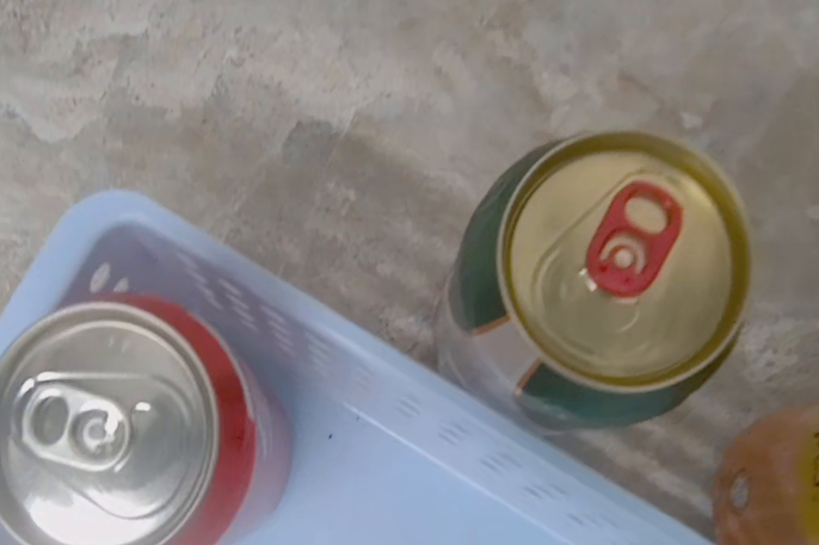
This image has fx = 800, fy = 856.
<question>To grasp the green can, what opening width is needed? A rough figure will do.</question>
<answer>0.06 m</answer>
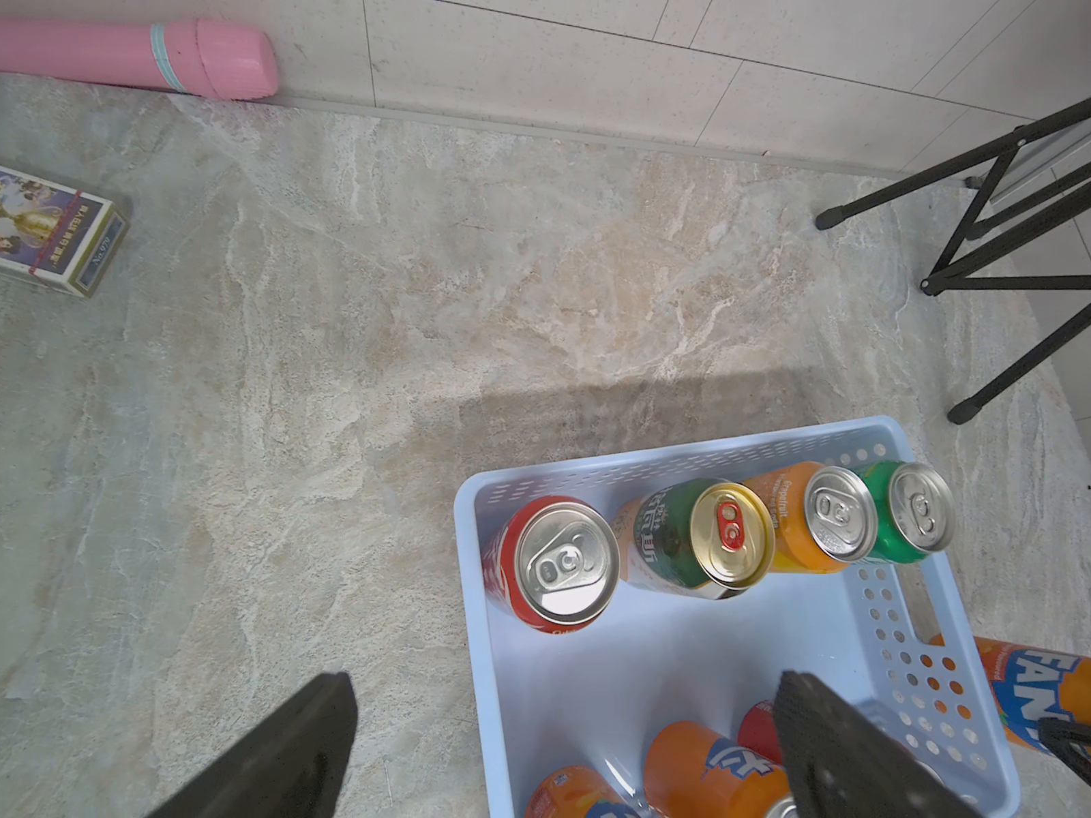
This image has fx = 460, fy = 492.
<question>To grasp the red can at (551, 555), what opening width is needed? A rough figure will do.</question>
<answer>0.06 m</answer>
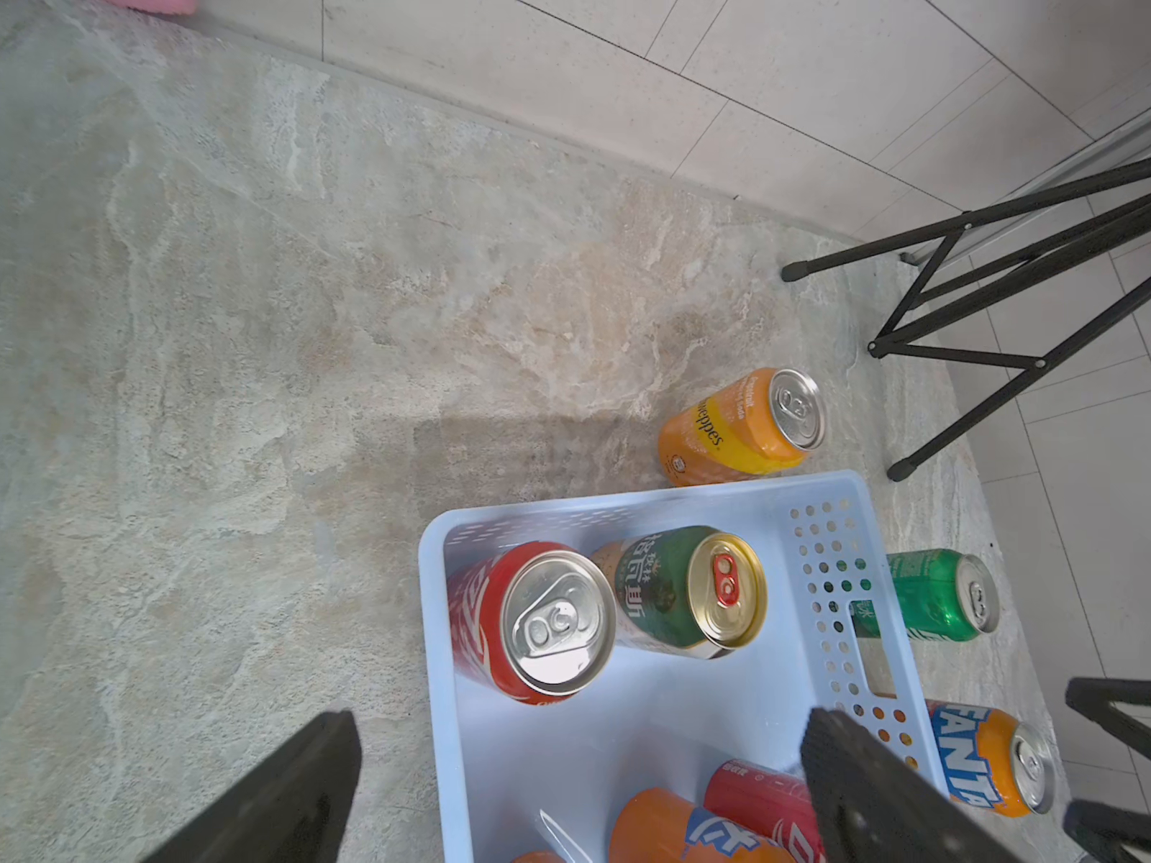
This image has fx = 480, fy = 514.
<question>To grasp the yellow-orange can at (749, 433), what opening width is needed? A rough figure will do.</question>
<answer>0.06 m</answer>
